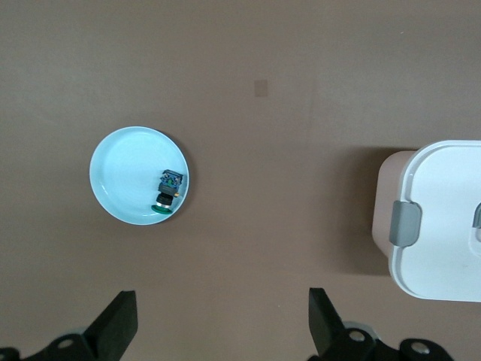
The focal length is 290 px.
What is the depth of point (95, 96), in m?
0.530
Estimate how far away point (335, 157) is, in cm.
54.4
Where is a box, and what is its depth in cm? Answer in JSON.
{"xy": [443, 217], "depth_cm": 40.2}
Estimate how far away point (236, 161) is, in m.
0.548
